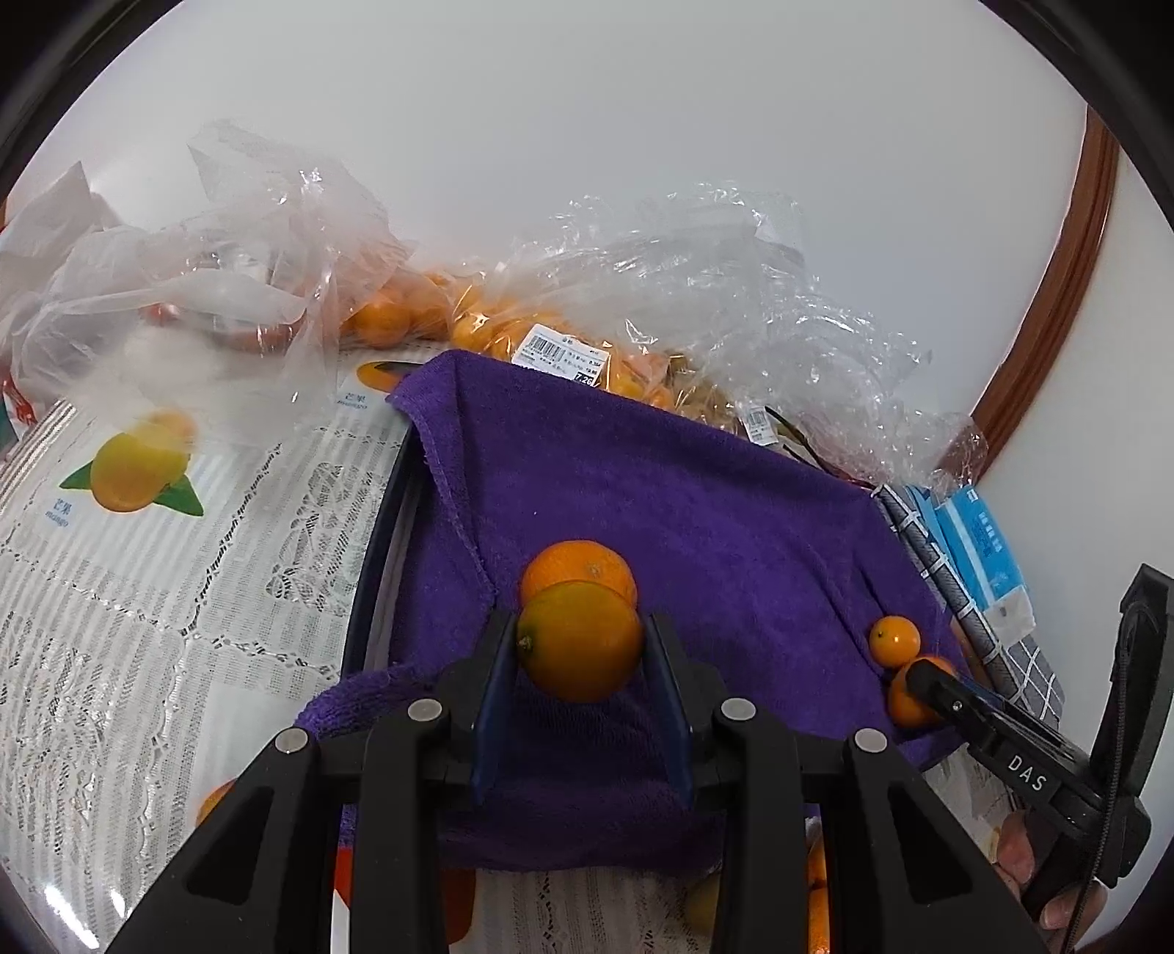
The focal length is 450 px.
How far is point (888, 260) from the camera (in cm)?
34.6
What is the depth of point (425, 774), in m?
0.064
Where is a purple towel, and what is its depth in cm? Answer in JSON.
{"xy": [772, 564], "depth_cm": 24.5}
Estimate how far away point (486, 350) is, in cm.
28.7
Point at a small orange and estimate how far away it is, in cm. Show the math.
Pixel: (580, 641)
Opposite edges: (523, 610), (632, 671)
Span in pixels = √((632 − 523)² + (671 − 610)²) = 125 px
Actual span ≈ 3.2 cm
Depth = focal length × actual span / span in pixels = 450 × 3.2 / 125 = 11.5 cm
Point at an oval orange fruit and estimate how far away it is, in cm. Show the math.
Pixel: (564, 561)
Opposite edges: (524, 573), (632, 573)
Span in pixels = 632 − 524 = 108 px
Actual span ≈ 3.7 cm
Depth = focal length × actual span / span in pixels = 450 × 3.7 / 108 = 15.4 cm
